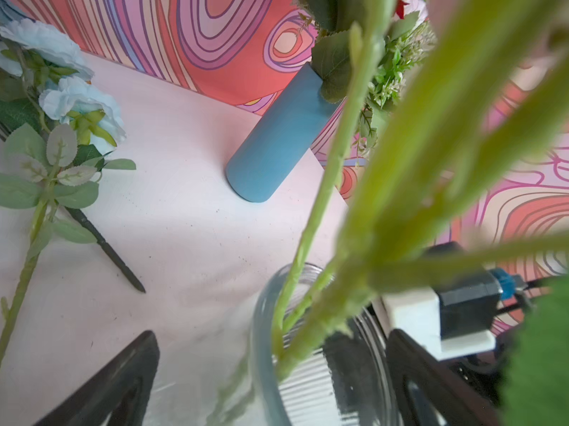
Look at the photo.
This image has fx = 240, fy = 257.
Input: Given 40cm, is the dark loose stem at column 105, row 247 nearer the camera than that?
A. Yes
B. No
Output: A
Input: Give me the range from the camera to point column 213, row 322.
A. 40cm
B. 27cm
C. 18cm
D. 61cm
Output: B
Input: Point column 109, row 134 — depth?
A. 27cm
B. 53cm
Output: A
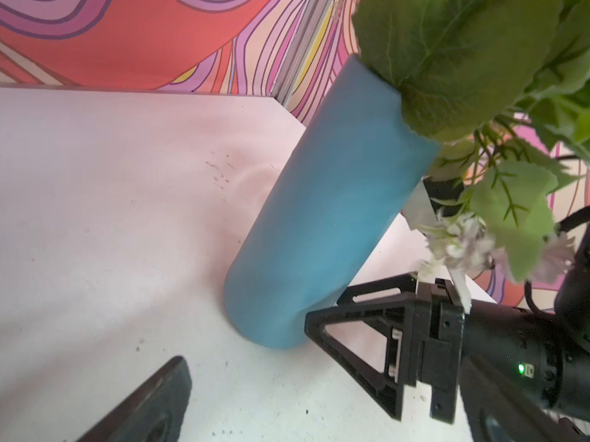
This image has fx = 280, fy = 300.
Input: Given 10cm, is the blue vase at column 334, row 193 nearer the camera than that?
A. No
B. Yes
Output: A
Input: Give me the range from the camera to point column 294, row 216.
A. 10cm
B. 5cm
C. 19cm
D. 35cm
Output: C
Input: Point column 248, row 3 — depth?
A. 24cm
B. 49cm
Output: B
